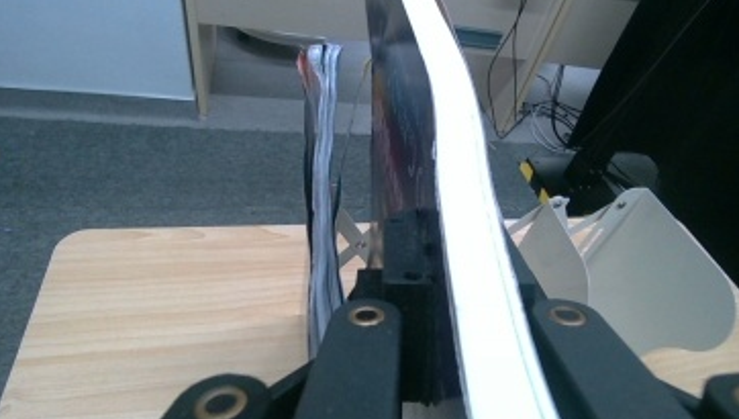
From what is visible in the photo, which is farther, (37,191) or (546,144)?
(546,144)

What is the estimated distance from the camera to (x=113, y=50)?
1.384 m

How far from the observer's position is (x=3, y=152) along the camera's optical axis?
52.56 inches

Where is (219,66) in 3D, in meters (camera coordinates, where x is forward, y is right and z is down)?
(1.827, -0.600, -0.575)

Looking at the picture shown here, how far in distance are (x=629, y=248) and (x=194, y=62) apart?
1.409 metres

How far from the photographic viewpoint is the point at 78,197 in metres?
1.272

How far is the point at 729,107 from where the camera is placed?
1.306 meters

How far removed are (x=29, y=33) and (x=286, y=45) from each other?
96.1 centimetres

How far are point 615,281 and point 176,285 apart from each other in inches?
16.62

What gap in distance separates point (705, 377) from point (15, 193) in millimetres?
1559

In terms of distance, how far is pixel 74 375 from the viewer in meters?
0.356

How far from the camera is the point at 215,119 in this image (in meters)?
1.603

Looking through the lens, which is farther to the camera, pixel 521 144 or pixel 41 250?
pixel 521 144

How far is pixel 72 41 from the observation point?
134.7 centimetres

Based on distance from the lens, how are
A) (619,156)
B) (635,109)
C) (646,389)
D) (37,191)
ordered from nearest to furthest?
1. (646,389)
2. (37,191)
3. (635,109)
4. (619,156)

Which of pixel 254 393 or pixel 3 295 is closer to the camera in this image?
pixel 254 393

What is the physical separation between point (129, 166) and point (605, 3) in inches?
65.59

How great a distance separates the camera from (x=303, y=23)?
142.2 cm

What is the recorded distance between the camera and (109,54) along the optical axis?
1.389 m

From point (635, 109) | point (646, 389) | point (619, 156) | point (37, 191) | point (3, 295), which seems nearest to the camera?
point (646, 389)

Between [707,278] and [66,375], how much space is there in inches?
19.98

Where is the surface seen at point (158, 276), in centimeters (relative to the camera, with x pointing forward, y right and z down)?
(42.9, -20.0, 6.4)

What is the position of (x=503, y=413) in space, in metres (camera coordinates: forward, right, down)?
(0.053, 0.017, 0.025)
